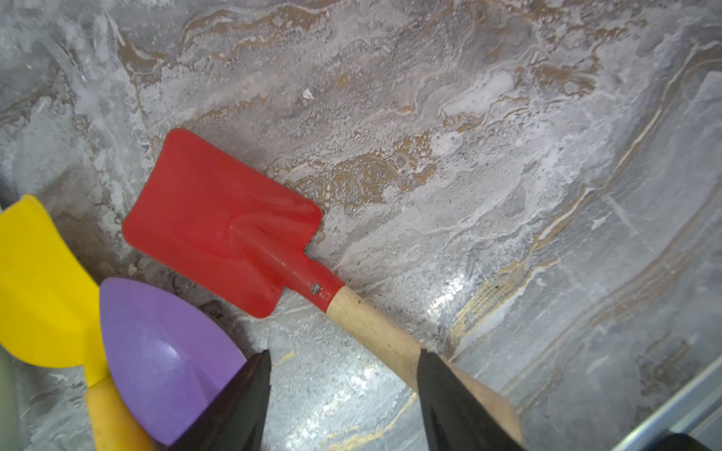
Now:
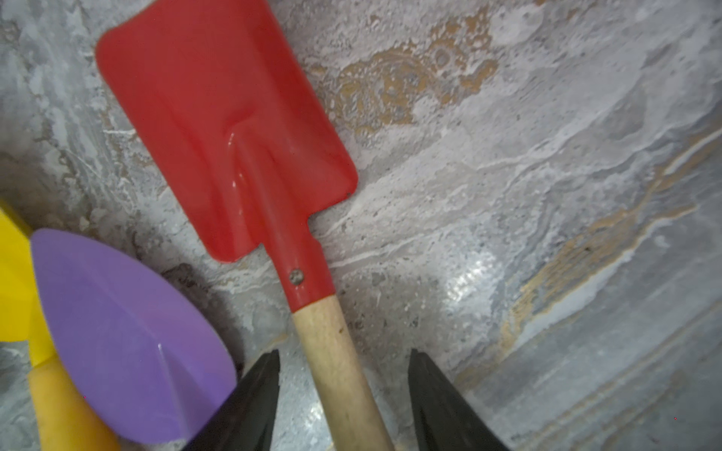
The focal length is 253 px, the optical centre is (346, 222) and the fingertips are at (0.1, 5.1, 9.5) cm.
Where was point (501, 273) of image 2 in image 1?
[443, 304]
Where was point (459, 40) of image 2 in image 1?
[412, 151]
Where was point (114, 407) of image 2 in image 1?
[154, 416]
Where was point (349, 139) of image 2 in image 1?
[340, 211]
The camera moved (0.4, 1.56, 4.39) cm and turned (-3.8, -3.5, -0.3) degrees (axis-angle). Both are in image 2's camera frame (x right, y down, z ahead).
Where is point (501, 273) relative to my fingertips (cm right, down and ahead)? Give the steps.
Same point in image 1: (443, 304)
Lens distortion: small
Without the rotation = (443, 304) rotated by (3.8, 3.5, 0.3) degrees = (459, 288)
Disparity in x = 459 − 501 = -42 px
Pixels from centre = 459 − 346 = 113 px
Depth = (focal length × move right − pixels from centre × move ahead) ÷ disparity = (253 × 0.4 − 113 × 4.39) ÷ (-42) = (101.2 − 496.07) ÷ (-42) = -394.87 ÷ (-42) = 9.4 cm
Right of the camera = (x − centre x) × depth ÷ focal length = (501 − 346) × 9.4 ÷ 253 = 5.8 cm
Down from the camera = (y − centre y) × depth ÷ focal length = (273 − 222) × 9.4 ÷ 253 = 1.9 cm
From the fingertips = (right, down, depth) − fingertips = (5.8, 1.9, 9.4) − (0.1, 5.1, 9.5) = (5.7, -3.2, -0.1) cm
Is that point where the fingertips would close? no
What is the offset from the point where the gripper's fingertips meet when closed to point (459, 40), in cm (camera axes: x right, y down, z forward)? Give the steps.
Same point in image 1: (412, 151)
Lens distortion: small
Without the rotation = (412, 151) rotated by (3.8, 3.5, 0.3) degrees = (431, 131)
Disparity in y = 131 − 40 = 91 px
Pixels from centre = 131 − 222 = -91 px
Depth = (focal length × move down − pixels from centre × move ahead) ÷ disparity = (253 × 1.56 − (-91) × 4.39) ÷ 91 = (394.68 − (-399.49)) ÷ 91 = 794.17 ÷ 91 = 8.7 cm
Right of the camera ≈ 3.9 cm
Down from the camera ≈ -5.9 cm
From the fingertips = (right, down, depth) − fingertips = (3.9, -5.9, 8.7) − (0.1, 5.1, 9.5) = (3.8, -11.0, -0.8) cm
Is that point where the fingertips would close? no
